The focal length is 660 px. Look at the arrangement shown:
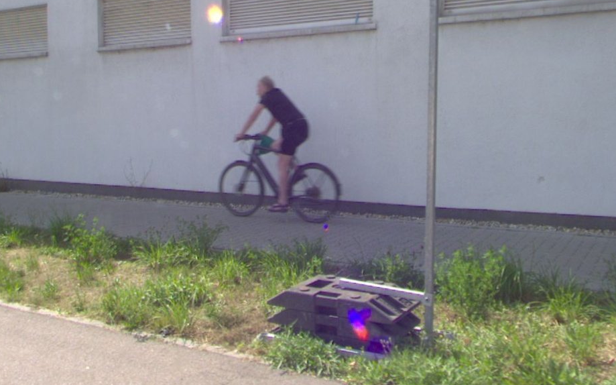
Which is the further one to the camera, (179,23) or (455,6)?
(179,23)

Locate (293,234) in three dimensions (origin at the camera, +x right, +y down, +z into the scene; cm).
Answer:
(-17, 44, 737)

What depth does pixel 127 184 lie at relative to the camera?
10.7 metres

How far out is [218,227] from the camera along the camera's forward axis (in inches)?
310

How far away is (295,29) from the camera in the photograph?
9.05m

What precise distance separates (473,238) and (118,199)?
5.89m

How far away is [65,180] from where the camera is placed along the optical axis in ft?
37.3

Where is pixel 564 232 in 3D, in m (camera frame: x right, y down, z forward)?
(2.78, 0.40, 7.36)

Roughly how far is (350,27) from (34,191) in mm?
6700

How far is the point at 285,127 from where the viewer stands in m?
8.49

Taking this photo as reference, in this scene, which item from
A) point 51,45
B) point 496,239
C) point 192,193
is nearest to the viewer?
point 496,239

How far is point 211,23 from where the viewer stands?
9.53 meters

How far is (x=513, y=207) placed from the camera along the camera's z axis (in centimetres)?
775

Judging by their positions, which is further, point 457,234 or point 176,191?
point 176,191

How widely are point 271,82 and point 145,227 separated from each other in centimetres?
266

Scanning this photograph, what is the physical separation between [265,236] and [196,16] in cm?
398

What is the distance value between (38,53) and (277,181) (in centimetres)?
578

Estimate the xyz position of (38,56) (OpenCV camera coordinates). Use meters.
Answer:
(-4.84, -2.33, 11.41)

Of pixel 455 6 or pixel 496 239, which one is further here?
pixel 455 6

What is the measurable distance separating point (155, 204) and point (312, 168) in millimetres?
3006

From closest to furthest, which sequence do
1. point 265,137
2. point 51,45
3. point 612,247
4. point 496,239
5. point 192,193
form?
point 612,247 < point 496,239 < point 265,137 < point 192,193 < point 51,45

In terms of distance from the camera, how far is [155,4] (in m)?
10.2

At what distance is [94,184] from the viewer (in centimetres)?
1099
